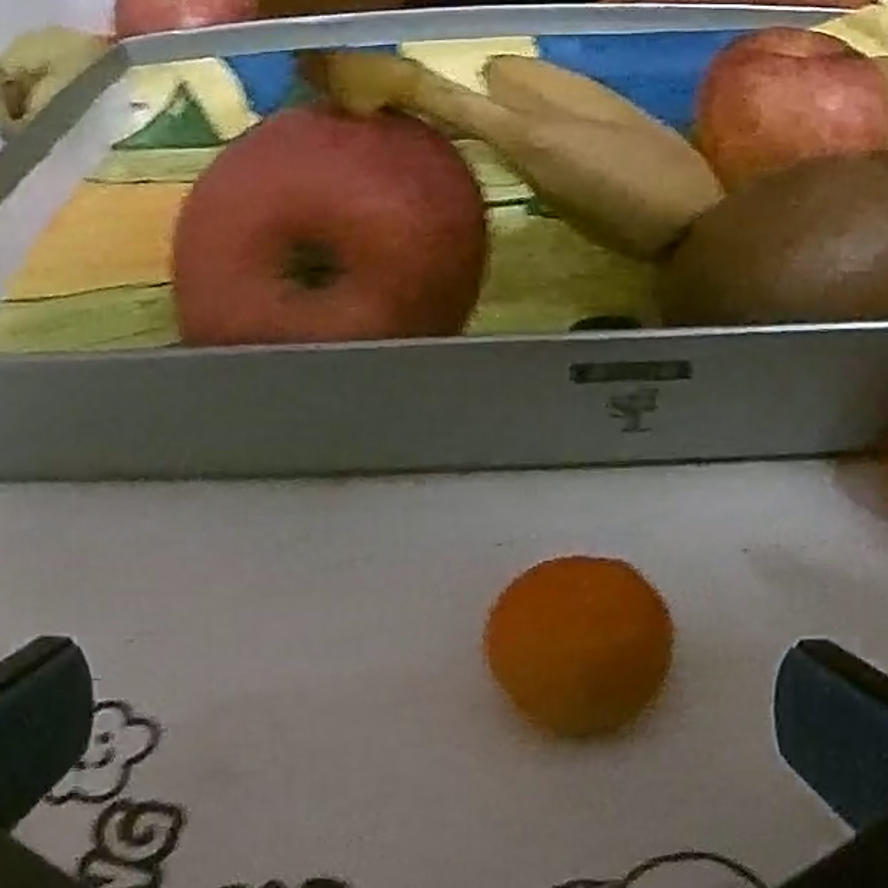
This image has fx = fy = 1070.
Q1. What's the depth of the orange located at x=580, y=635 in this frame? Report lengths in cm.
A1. 16.8cm

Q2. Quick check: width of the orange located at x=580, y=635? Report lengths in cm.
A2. 3.1cm

